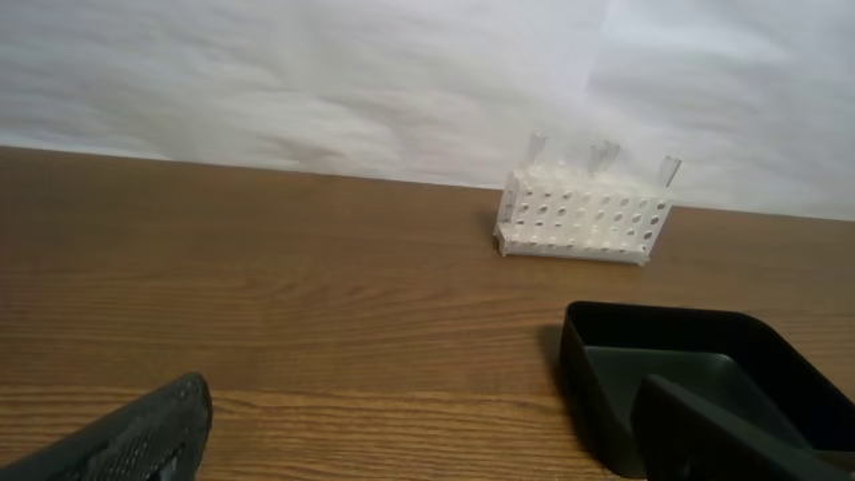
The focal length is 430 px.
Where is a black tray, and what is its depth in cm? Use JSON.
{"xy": [711, 349], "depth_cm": 38.2}
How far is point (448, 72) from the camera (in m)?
0.565
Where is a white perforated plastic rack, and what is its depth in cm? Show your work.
Location: (577, 213)
Edge pixels: (504, 194), (669, 208)
Size in pixels = √((669 - 504)² + (208 - 194)²) = 166 px
Actual size ≈ 18.3 cm
Depth = focal length × actual size / size in pixels = 430 × 18.3 / 166 = 47.4 cm
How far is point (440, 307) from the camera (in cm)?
39.6
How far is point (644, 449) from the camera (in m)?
0.091
